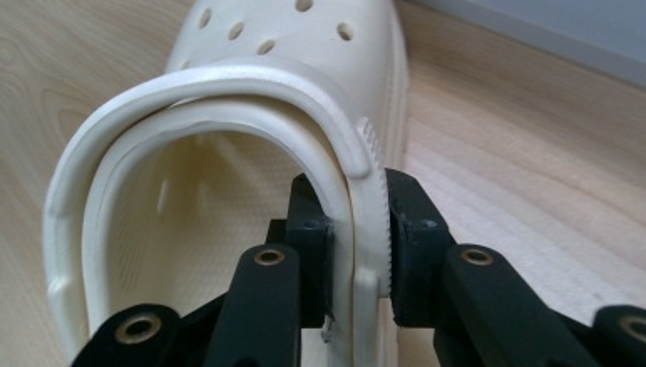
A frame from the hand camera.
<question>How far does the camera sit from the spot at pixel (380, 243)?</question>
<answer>8.2 cm</answer>
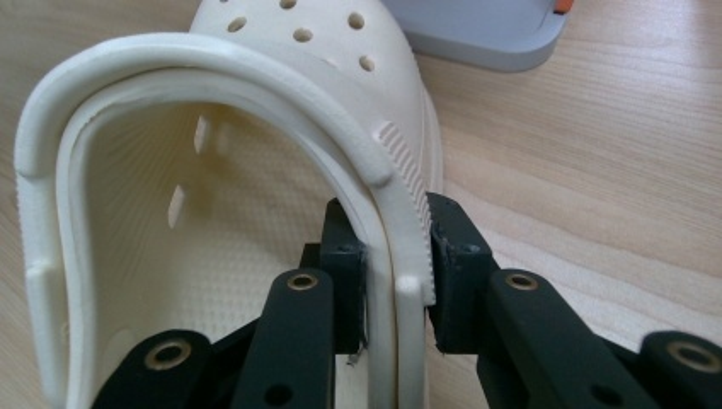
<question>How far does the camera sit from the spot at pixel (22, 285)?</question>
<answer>19.2 cm</answer>
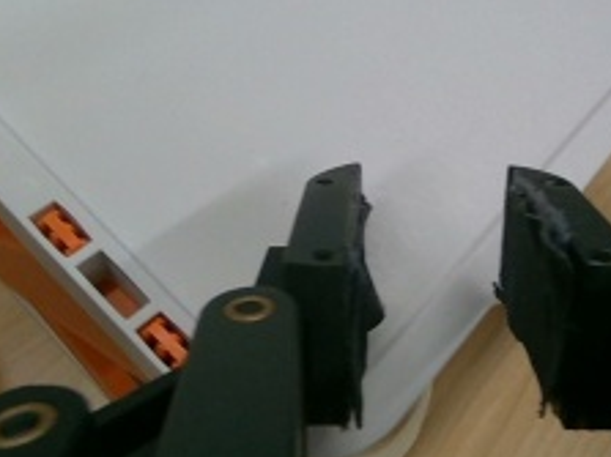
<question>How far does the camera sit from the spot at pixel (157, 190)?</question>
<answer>11.1 cm</answer>
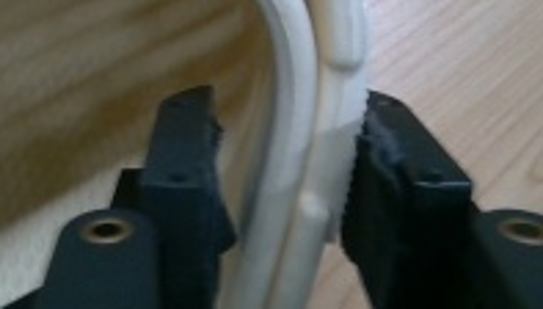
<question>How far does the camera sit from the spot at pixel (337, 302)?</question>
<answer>16.5 cm</answer>
